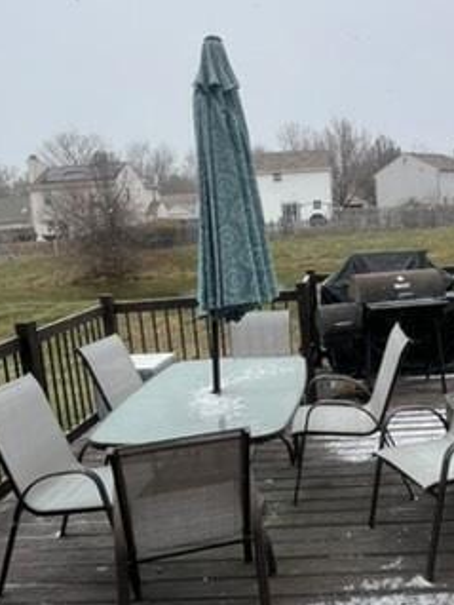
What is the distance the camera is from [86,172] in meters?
18.2

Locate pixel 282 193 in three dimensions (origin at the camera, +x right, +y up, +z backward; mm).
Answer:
(1790, 3396, -21295)

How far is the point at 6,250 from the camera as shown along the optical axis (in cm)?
1977

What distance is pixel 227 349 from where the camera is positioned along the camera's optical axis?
7169 millimetres

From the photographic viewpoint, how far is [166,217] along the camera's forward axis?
1732cm

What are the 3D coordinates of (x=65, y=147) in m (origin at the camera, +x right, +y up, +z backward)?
(-4.68, 4.65, -21.66)

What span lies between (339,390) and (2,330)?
1123 cm

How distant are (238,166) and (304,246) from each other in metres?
11.9

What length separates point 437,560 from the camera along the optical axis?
2752 millimetres

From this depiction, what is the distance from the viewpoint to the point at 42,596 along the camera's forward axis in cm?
291

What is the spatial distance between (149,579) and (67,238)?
15057mm

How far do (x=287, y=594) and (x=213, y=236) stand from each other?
5.42ft

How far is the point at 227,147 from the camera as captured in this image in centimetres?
340

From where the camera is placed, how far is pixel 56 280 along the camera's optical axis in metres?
17.6

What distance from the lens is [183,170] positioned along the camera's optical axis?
66.7ft

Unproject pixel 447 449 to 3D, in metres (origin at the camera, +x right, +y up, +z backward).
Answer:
(0.94, -0.62, -2.79)
